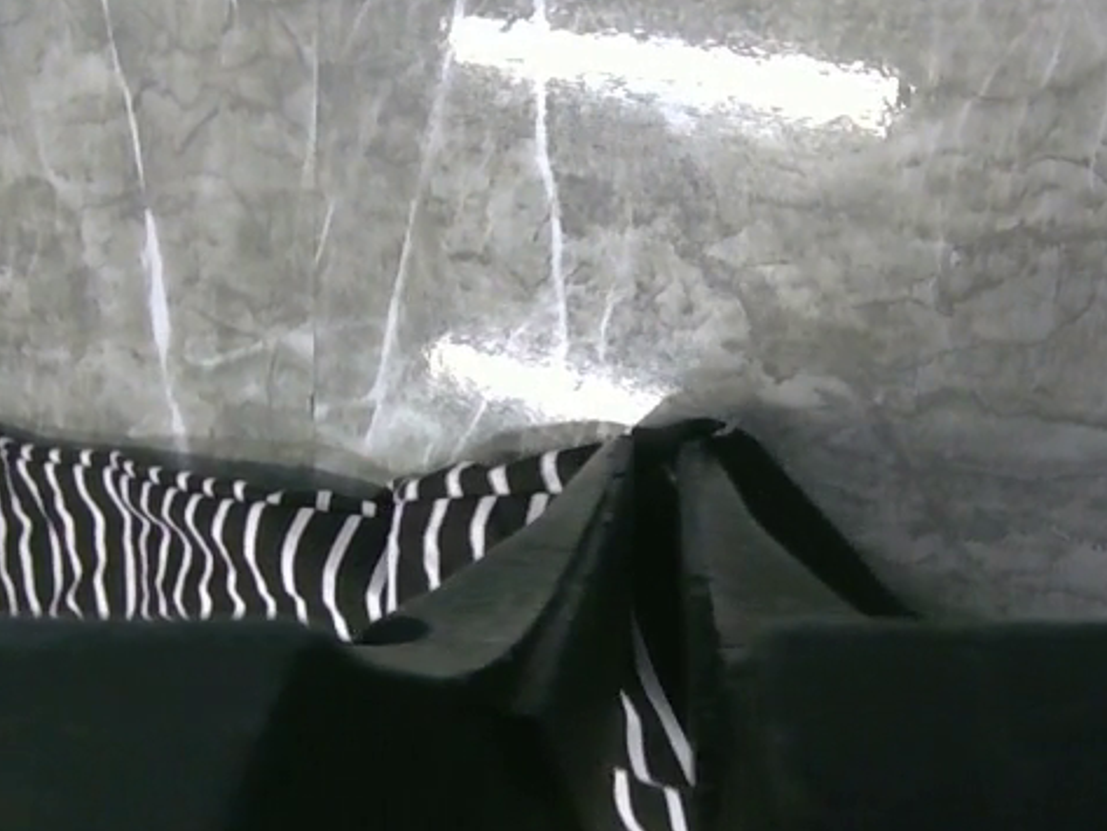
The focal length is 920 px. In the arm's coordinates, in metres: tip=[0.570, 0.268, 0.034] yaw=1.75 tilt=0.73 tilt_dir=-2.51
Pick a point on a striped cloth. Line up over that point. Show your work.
Striped cloth: pixel (654, 726)
Where the gripper would land: (657, 457)
Gap right in the image ≈ 0.002 m
Gap up in the image ≈ -0.043 m
Image right, in the arm's axes = (cos(yaw), sin(yaw)) = (cos(1.75), sin(1.75)) = (-0.178, 0.984)
Image up, in the arm's axes = (-sin(yaw), cos(yaw)) = (-0.984, -0.178)
Move = gap right * image right + gap up * image up = 0.002 * (-0.178, 0.984) + (-0.043) * (-0.984, -0.178) = (0.042, 0.010) m
New position = tip + move = (0.570, 0.268) + (0.042, 0.010) = (0.612, 0.278) m
Distance to move = sqrt(0.042^2 + 0.010^2) = 0.043 m
Lined up before the move (within 0.02 m)? 0.043 >= 0.02, so no
